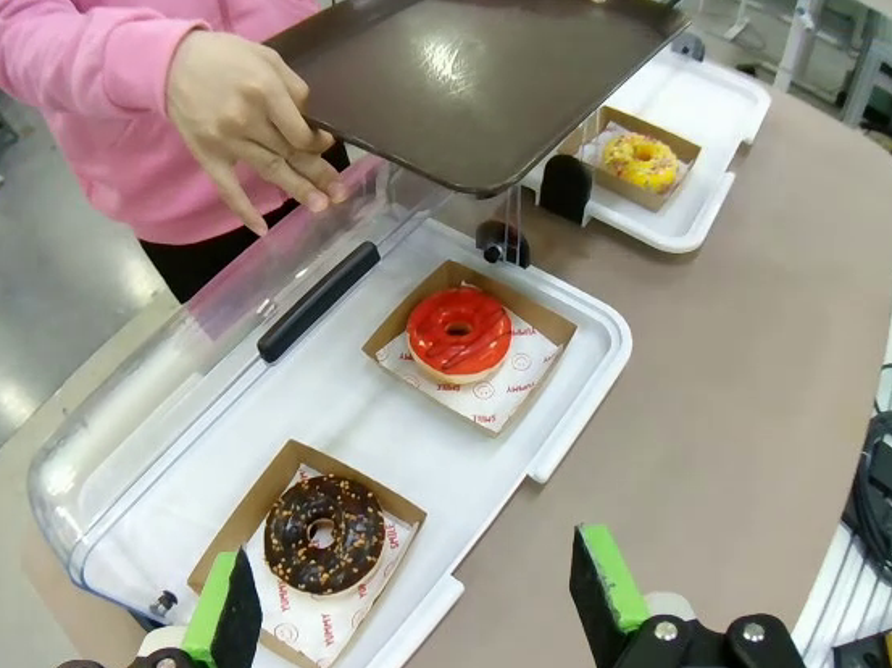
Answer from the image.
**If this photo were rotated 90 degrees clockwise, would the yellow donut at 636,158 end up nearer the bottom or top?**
bottom

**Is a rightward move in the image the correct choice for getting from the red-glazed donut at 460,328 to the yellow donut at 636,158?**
yes

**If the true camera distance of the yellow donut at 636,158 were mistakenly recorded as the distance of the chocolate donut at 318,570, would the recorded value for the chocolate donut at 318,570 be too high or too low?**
too high

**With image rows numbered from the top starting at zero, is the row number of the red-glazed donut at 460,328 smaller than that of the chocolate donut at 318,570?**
yes

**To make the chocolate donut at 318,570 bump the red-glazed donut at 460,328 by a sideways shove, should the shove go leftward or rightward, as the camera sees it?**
rightward

